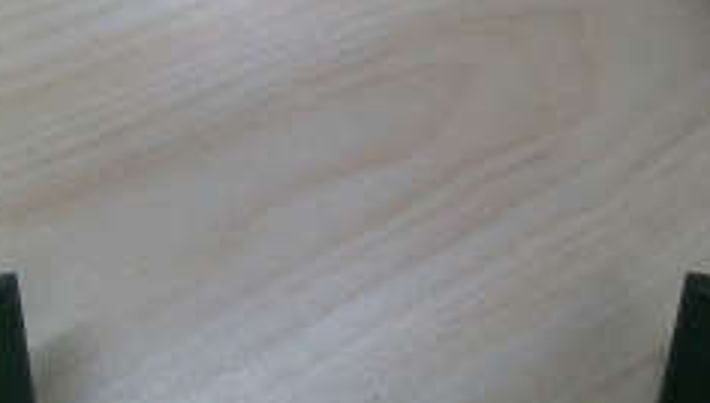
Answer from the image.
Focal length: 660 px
**If you measured straight from the spot at pixel <290, 199> to the spot at pixel <227, 154> with a ruler, what would you get?**
around 1.6cm

**Estimate the distance between the camera and the spot at pixel <139, 43>.**
around 13.7cm

**Next, the distance between the spot at pixel <139, 43> and the spot at pixel <19, 311>.**
around 7.6cm

**Order the spot at pixel <19, 311> and the spot at pixel <227, 154> by distance to the camera: which is closest?**
the spot at pixel <19, 311>

**Estimate the distance that separates the spot at pixel <230, 184> and the spot at pixel <43, 275>.**
around 3.7cm

**Quick one: depth of the spot at pixel <175, 121>?**
around 12.8cm

